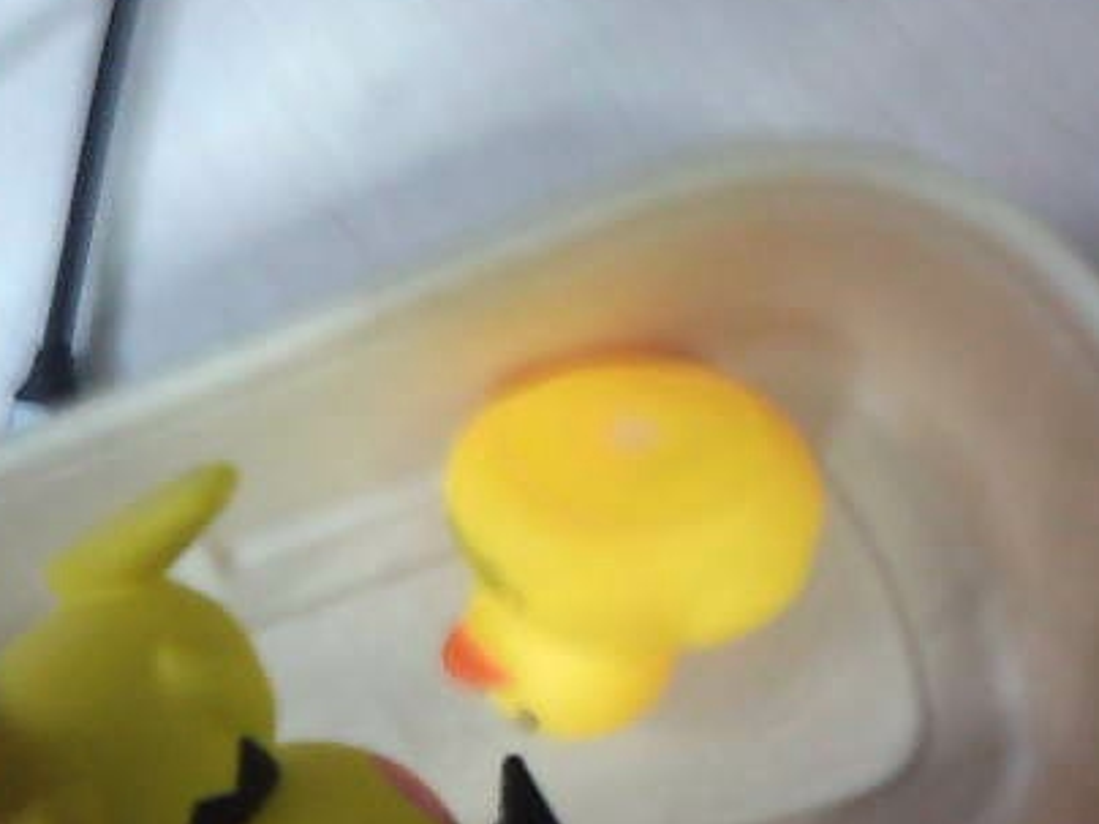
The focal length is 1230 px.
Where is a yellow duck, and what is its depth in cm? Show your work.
Location: (629, 496)
Endpoints: (631, 720), (637, 361)
Apparent size = √((637 − 631)² + (720 − 361)²) = 359 px
Physical size ≈ 4.7 cm
Distance from the camera = focal length × physical size ÷ apparent size = 1230 × 4.7 ÷ 359 = 16.1 cm
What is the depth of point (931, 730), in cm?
17.1
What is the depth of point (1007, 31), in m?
0.183
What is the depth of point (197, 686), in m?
0.084
